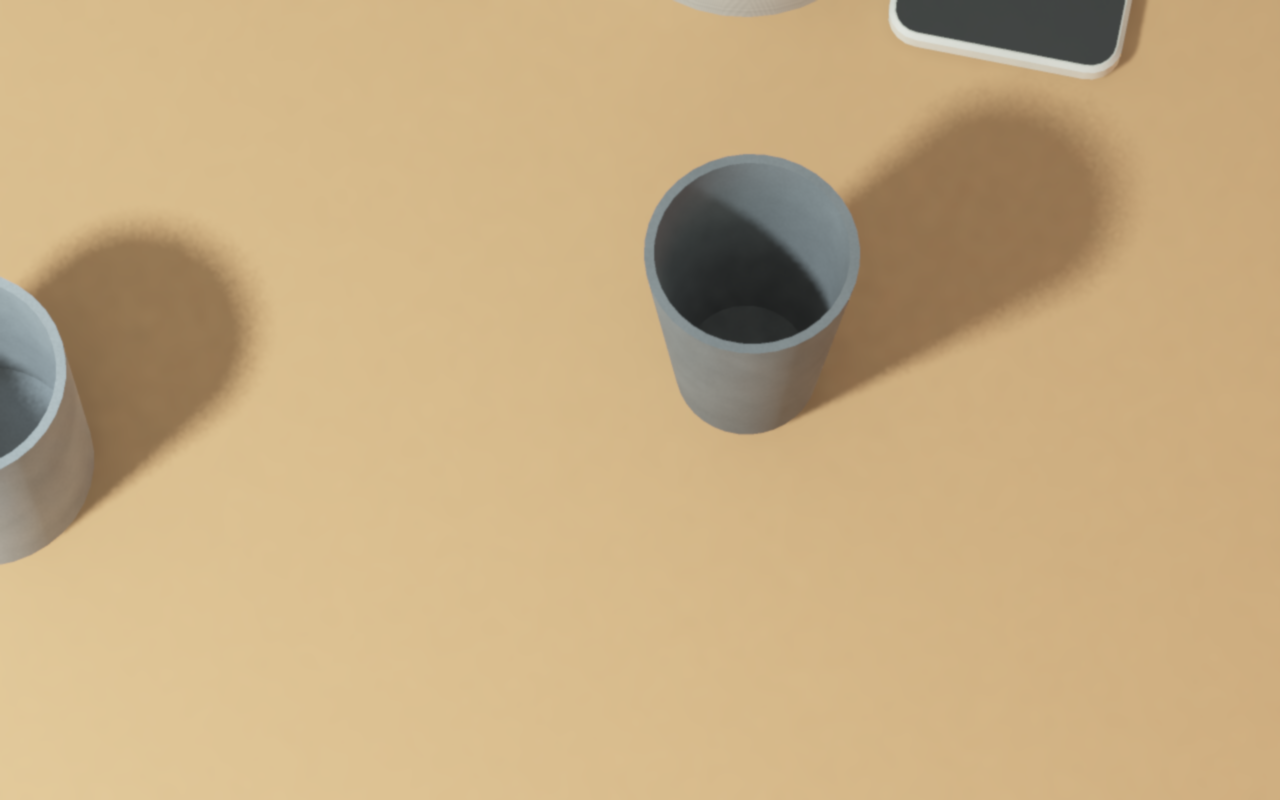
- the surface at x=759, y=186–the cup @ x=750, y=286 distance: 0.06 m
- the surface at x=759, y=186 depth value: 1.49 m
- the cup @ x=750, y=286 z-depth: 1.54 m
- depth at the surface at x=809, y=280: 1.52 m
